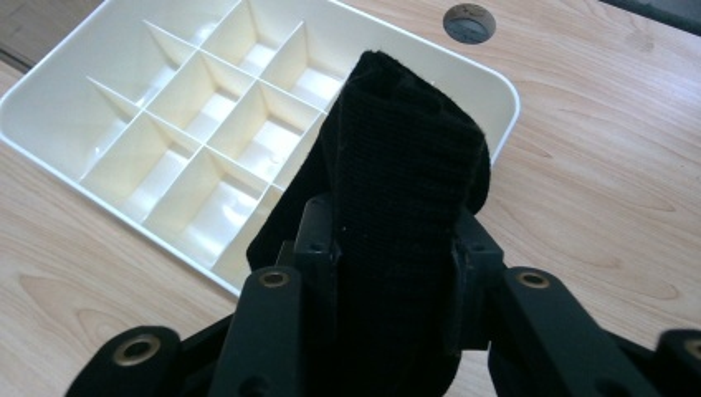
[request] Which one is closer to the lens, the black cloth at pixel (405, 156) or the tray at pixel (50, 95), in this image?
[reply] black cloth
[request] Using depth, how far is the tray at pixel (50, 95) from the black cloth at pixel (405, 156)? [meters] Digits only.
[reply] 0.289
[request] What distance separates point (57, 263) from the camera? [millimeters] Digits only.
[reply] 272
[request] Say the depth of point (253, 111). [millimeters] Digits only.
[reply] 283
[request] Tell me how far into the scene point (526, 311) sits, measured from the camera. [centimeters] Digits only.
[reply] 6.1
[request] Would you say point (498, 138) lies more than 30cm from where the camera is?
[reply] no
